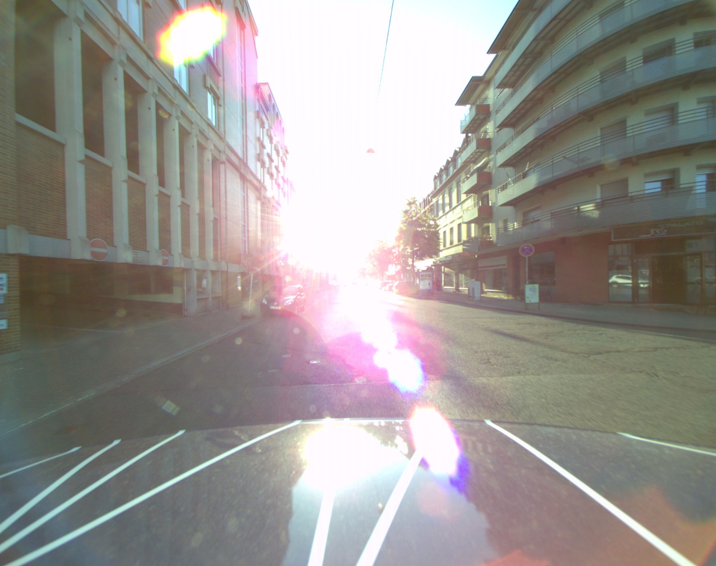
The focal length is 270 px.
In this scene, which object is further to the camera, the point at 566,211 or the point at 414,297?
the point at 414,297

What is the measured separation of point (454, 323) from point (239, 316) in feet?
32.3

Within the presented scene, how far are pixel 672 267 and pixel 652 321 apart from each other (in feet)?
56.5

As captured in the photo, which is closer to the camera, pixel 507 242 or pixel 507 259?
pixel 507 242

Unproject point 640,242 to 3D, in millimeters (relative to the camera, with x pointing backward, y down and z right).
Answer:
(-13230, -1885, 13005)

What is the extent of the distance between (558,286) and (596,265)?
2366 mm

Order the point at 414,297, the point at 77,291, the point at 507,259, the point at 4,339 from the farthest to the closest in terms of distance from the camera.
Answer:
the point at 414,297 → the point at 507,259 → the point at 77,291 → the point at 4,339

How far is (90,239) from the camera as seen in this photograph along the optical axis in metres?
6.99

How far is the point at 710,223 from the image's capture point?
11.4 metres

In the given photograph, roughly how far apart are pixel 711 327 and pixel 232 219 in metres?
20.5

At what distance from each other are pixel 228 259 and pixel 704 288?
74.1ft

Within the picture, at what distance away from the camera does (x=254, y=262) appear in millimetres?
19264

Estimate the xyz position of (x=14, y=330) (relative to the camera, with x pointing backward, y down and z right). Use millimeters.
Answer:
(-5133, 930, -6791)

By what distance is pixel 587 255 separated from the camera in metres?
14.7

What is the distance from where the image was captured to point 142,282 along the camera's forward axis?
19.4 meters

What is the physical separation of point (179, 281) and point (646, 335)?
55.1 ft

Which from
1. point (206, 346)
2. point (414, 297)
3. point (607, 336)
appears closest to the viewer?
point (206, 346)

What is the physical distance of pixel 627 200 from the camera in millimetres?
12390

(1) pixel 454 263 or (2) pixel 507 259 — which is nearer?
(2) pixel 507 259

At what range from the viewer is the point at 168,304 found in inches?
461

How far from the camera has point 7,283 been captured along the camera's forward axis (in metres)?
5.04

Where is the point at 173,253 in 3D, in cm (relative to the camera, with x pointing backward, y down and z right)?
(-1020, -114, -708)

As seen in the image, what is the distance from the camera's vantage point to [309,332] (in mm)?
9228
